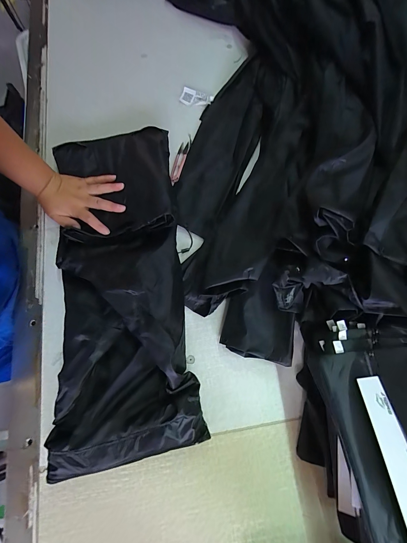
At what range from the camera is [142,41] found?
0.72 m

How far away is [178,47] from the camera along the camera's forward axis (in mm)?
690

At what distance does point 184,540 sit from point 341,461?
0.802 ft

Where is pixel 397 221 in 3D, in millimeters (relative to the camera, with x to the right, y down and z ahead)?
(293, -75, 391)

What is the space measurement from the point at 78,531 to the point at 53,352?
253 mm

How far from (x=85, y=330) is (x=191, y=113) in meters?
0.51

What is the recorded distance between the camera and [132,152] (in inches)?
19.48

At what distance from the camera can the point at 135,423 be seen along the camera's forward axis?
1.186 feet

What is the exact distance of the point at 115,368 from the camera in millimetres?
419

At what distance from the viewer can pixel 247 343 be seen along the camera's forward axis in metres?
0.40

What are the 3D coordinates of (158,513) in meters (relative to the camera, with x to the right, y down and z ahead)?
(-0.065, 0.349, 0.375)

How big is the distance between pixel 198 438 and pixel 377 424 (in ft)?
0.76

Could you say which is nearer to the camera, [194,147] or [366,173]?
[366,173]

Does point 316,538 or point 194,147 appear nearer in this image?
point 316,538

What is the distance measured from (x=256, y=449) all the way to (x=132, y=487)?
0.629 ft

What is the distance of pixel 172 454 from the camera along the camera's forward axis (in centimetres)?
39.4

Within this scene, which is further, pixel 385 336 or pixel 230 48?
pixel 230 48

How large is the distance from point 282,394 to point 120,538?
1.011ft

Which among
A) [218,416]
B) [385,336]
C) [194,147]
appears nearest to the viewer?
[385,336]

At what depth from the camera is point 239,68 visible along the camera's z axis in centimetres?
64.0

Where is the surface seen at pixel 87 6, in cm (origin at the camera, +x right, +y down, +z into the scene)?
(-33.0, -75.5, 73.8)

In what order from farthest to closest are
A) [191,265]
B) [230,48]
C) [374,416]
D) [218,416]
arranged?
1. [230,48]
2. [191,265]
3. [218,416]
4. [374,416]

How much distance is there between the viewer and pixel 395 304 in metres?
0.32
